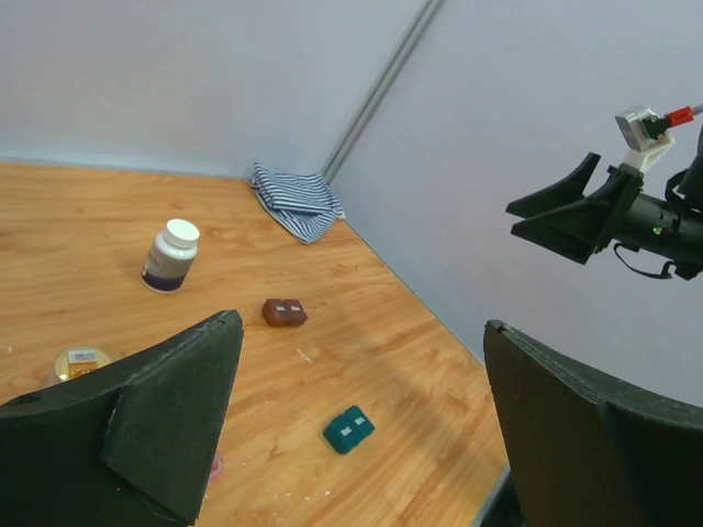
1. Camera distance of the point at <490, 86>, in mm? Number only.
865
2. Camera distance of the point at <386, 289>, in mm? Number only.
864
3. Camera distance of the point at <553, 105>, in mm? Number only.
805
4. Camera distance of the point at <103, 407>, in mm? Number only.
71
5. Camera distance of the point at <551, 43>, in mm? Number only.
792
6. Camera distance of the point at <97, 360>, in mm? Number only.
322
